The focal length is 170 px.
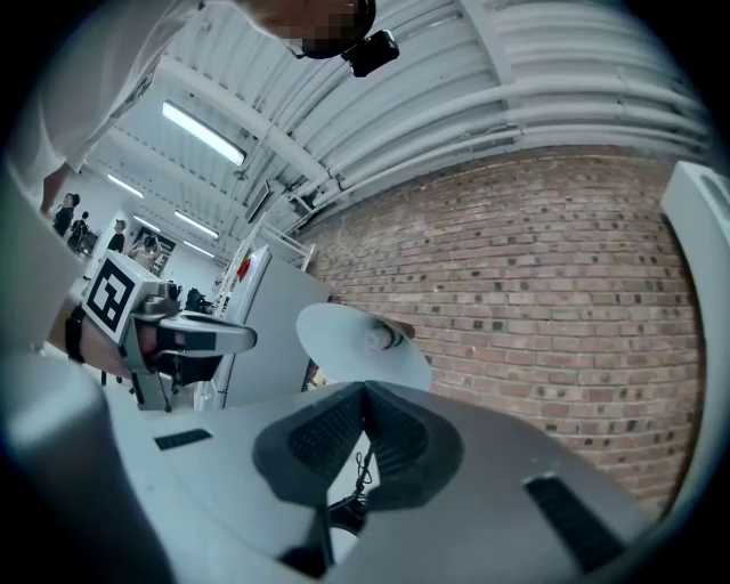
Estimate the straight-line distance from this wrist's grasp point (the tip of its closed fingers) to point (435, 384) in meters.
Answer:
0.734

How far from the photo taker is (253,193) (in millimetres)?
2187

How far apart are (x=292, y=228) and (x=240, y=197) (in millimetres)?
1217

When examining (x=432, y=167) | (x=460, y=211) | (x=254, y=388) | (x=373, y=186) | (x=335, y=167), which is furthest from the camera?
(x=373, y=186)

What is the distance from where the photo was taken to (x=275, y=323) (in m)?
0.956

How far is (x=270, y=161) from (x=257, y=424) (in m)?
2.485

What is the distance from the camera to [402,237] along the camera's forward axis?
1145 mm

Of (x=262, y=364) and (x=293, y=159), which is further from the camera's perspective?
(x=293, y=159)

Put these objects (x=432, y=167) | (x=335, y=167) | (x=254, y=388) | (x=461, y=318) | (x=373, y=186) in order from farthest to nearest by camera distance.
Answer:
(x=373, y=186)
(x=335, y=167)
(x=432, y=167)
(x=254, y=388)
(x=461, y=318)

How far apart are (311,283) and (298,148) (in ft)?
5.222

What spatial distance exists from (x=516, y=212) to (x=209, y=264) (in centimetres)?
737.1

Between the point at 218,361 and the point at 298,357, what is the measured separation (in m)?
1.020

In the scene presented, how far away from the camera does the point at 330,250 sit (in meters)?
1.701

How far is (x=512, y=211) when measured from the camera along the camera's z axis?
71.0 centimetres

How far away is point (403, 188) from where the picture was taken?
1377mm

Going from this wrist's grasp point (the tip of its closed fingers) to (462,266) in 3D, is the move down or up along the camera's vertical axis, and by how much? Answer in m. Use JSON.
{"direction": "up", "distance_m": 0.184}

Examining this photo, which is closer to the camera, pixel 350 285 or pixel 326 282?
pixel 350 285

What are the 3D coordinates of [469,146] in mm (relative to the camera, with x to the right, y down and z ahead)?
(795, -1111, 965)

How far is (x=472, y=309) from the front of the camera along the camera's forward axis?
2.283ft

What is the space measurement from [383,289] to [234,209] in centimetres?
326.7

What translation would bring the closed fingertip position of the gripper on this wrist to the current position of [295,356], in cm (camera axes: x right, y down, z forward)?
(-44.4, 36.8, 94.0)

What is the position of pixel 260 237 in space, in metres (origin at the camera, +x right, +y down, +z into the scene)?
(-1.023, -0.532, 1.503)

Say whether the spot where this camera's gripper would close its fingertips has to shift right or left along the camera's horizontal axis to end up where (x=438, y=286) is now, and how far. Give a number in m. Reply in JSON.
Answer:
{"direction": "right", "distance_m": 0.385}

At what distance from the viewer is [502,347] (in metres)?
0.562

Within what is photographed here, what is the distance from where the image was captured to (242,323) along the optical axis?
0.809 m

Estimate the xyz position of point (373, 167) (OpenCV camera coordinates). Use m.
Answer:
(0.072, -1.057, 1.273)
